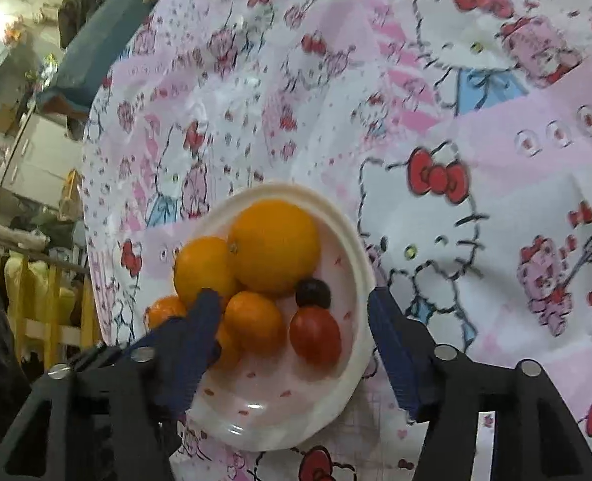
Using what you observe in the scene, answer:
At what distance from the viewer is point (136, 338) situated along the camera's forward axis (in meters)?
0.296

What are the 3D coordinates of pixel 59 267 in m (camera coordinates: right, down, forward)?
(-1.133, 0.154, 1.162)

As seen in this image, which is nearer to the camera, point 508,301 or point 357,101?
point 508,301

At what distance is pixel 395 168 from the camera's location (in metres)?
0.182

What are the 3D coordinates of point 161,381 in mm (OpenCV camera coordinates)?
(-35, 37, 69)

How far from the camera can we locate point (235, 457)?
0.668 ft

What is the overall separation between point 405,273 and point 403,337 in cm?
8.3

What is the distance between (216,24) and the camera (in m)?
0.329

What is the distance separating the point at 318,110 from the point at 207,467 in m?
0.325

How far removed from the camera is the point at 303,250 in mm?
190

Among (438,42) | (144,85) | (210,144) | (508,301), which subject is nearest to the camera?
(508,301)

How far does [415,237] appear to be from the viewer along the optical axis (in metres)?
0.162

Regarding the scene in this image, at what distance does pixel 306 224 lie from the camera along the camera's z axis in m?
0.193

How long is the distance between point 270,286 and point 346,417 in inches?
3.77

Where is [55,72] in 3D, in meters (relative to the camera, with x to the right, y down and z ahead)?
(-0.419, -0.279, 0.349)

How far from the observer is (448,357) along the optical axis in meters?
0.073

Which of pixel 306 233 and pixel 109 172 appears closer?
pixel 306 233

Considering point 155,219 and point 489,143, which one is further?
point 155,219

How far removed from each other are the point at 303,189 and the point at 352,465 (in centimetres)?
18.4

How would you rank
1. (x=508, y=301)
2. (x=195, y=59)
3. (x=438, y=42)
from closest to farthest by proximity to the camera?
(x=508, y=301)
(x=438, y=42)
(x=195, y=59)

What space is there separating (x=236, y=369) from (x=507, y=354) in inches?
7.53

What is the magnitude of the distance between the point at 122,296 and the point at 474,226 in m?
0.365

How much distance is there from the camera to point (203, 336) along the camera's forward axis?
3.60 inches
